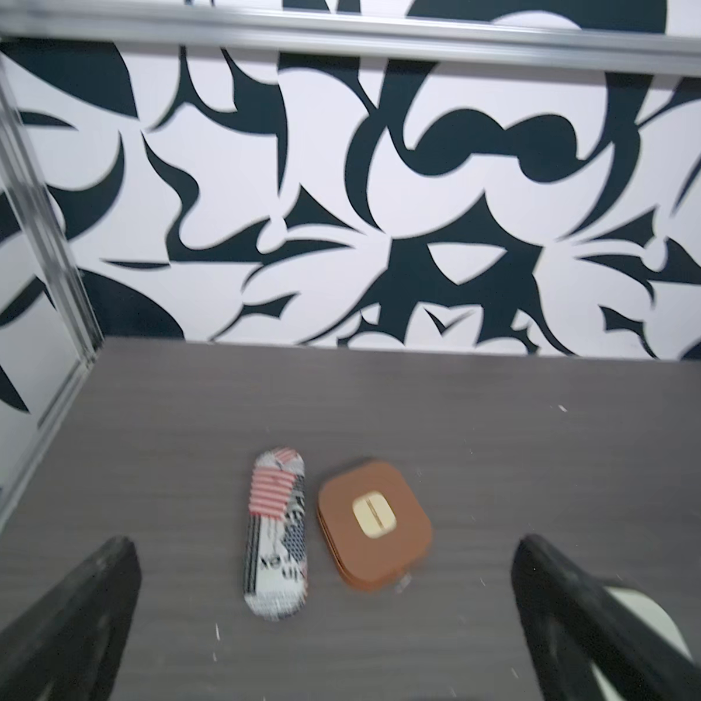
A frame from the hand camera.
- Is the crushed striped can rightward of where the gripper currently is?
= no
- How far am I from the brown case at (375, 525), measured at the fingertips (cm)? Digits only.
= 35.7
- How far forward, along the gripper's axis, is the crushed striped can from the tips of the jaws (cm)? Digits only.
= 20.8
